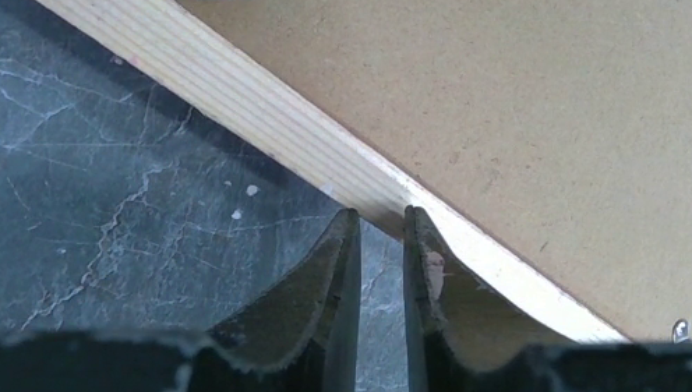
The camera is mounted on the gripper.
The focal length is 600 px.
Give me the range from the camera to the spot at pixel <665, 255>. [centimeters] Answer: Approx. 20.7 centimeters
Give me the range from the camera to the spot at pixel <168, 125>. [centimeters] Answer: Approx. 14.5 centimeters
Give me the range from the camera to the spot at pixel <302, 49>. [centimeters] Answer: Approx. 14.4 centimeters
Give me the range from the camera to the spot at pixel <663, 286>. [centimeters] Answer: Approx. 21.1 centimeters
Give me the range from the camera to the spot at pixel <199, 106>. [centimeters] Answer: Approx. 12.8 centimeters
